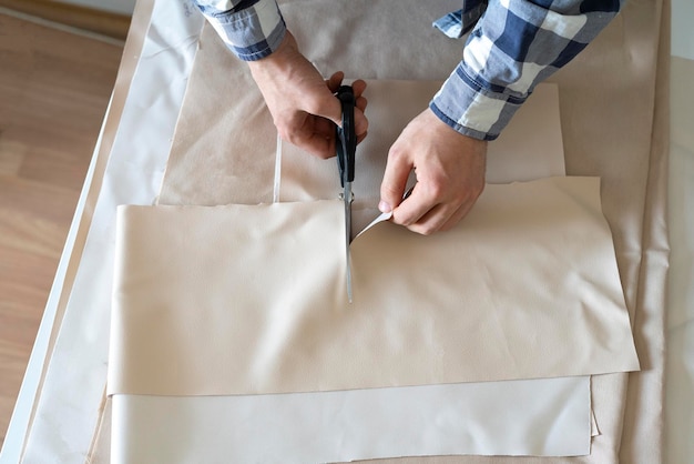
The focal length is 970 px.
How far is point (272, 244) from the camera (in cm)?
102.3
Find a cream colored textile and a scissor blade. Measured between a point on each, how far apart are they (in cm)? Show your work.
Cream colored textile: at (397, 306), depth ≈ 101.1 cm
Scissor blade: at (348, 234), depth ≈ 102.9 cm
Offset in the image plane ≈ 9.0 cm
Depth offset = 102.9 − 101.1 = 1.8 cm
Total distance = √(offset in the image plane² + depth offset²) = √(9.0² + 1.8²) = 9.2 cm
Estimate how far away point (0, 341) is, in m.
1.319
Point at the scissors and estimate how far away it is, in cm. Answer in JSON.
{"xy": [346, 165], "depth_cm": 101.8}
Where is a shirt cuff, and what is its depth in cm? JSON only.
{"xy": [473, 107], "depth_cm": 97.1}
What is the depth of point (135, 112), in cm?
111.9
